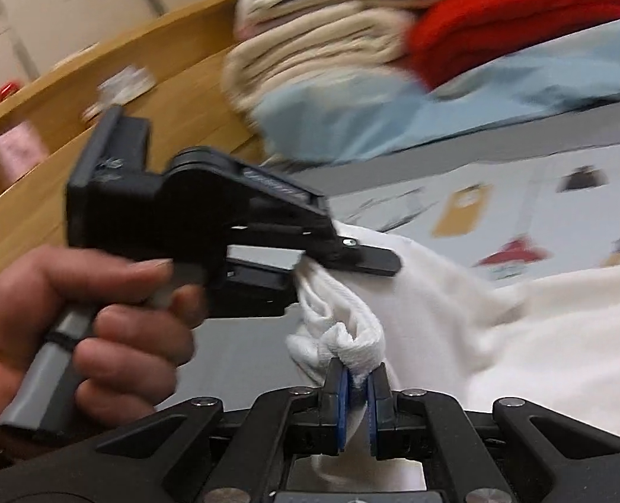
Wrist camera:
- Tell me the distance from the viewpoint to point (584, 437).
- 0.067 meters
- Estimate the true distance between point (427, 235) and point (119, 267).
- 0.479 meters
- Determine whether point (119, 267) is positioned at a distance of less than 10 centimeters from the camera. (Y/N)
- N
